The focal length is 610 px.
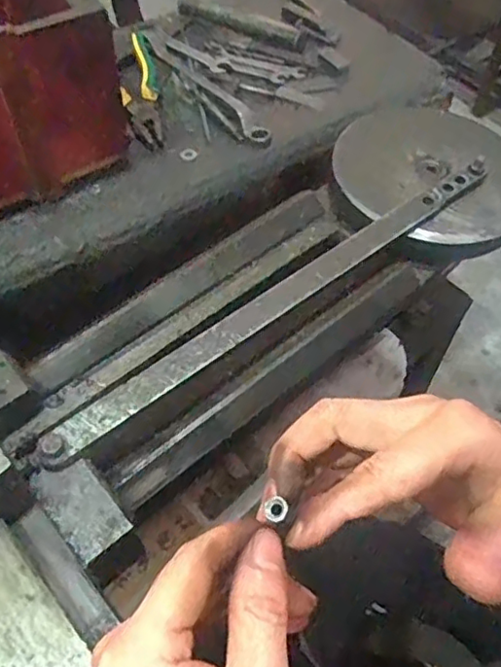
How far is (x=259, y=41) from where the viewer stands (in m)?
0.731

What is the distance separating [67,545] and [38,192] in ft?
1.097

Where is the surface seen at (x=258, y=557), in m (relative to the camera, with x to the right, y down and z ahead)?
(0.003, 0.080, 0.218)

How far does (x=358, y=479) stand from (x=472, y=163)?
0.445m

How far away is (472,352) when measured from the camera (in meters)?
1.485

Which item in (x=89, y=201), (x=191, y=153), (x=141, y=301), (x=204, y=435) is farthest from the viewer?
(x=191, y=153)

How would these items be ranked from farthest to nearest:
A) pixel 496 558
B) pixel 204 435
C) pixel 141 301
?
pixel 141 301 > pixel 204 435 > pixel 496 558

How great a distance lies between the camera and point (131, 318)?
1.632 ft

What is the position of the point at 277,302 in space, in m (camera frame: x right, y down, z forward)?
(0.021, -0.024, 0.477)

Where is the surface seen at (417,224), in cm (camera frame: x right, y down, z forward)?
(14.6, -9.6, 53.3)

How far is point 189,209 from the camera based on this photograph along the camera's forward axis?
0.612 metres

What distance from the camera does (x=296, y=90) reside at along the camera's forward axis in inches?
27.82

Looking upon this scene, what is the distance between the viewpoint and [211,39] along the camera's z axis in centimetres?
74.0

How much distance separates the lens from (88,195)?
0.582 meters

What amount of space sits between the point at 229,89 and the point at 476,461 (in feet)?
1.891

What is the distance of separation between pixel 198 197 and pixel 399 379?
0.281 m

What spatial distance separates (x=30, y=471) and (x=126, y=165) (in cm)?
34.8

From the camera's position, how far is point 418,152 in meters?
0.593

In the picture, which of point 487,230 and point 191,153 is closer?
point 487,230

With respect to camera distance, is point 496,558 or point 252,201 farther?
point 252,201

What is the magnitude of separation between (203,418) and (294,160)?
0.339 m

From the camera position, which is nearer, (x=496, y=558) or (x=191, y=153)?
(x=496, y=558)

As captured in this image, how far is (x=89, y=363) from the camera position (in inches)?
18.57
